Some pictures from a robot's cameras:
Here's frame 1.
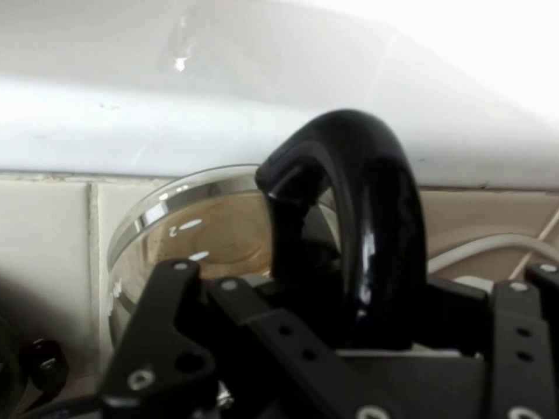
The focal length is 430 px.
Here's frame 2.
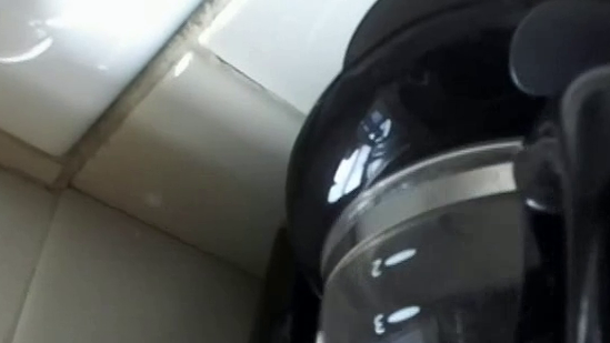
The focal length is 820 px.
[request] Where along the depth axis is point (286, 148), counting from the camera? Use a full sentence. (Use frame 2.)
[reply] Relative to the camera, point (286, 148) sits at a depth of 303 mm.
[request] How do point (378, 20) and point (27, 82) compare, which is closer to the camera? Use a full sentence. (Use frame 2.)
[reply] Comparing how far point (378, 20) and point (27, 82) are from the camera, the nearer is point (378, 20).
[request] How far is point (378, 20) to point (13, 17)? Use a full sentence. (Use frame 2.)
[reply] In the real scene, point (378, 20) and point (13, 17) are separated by 113 mm, point to point.
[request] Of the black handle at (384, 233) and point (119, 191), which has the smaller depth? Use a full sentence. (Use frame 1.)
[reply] Measured from the camera, the closer of the black handle at (384, 233) and point (119, 191) is the black handle at (384, 233).
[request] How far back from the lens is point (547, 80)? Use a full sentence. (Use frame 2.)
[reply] The distance from the camera to point (547, 80) comes out to 211 mm.
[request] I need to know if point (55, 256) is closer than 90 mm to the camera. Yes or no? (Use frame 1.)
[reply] No.
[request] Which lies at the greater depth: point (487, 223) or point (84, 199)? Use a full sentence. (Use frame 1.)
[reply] Of the two, point (487, 223) and point (84, 199), the farther is point (487, 223).
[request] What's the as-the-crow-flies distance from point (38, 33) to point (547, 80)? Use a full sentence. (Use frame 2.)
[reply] Point (547, 80) lies at a distance from point (38, 33) of about 161 mm.
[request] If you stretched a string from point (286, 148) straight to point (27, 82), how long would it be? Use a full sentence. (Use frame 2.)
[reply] A string stretched from point (286, 148) to point (27, 82) would measure 86 mm.
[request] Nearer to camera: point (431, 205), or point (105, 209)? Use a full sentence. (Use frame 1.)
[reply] Out of point (431, 205) and point (105, 209), closest to the camera is point (105, 209).
